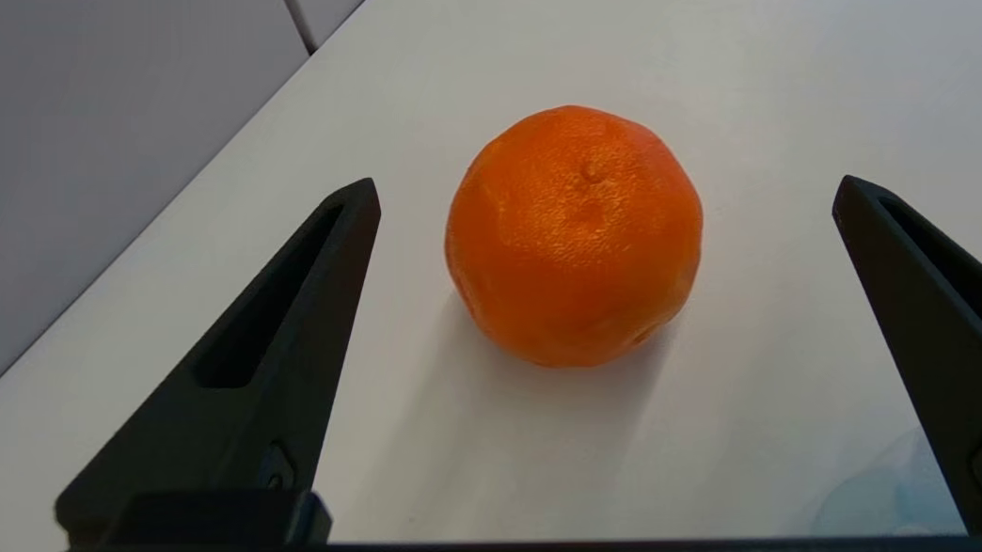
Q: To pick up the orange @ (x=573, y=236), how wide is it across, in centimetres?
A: 7.1 centimetres
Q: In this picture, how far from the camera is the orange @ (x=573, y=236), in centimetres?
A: 14.9 centimetres
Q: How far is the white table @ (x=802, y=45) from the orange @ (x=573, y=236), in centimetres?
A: 19.0 centimetres
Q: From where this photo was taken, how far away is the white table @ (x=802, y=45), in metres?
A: 0.280 metres
